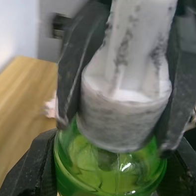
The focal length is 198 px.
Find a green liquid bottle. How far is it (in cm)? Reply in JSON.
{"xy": [110, 186], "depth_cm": 6.3}
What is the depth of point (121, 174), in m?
0.062
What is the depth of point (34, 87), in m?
0.429
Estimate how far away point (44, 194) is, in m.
0.062
